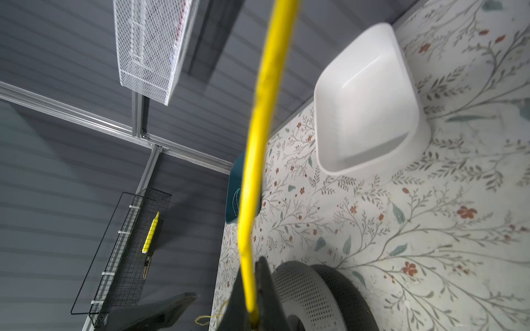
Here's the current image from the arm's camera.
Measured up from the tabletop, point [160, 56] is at 15 in.
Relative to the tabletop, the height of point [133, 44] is 17 in.
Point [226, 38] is 11 in above the tabletop.
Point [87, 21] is 22 in above the tabletop.
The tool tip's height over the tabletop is 10 in.
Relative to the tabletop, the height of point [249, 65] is 8 in.
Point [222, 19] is 12 in above the tabletop.
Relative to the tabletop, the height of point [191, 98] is 12 in.
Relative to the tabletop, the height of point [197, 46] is 13 in.
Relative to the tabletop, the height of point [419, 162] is 0 in.
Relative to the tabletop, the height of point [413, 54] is 0 in.
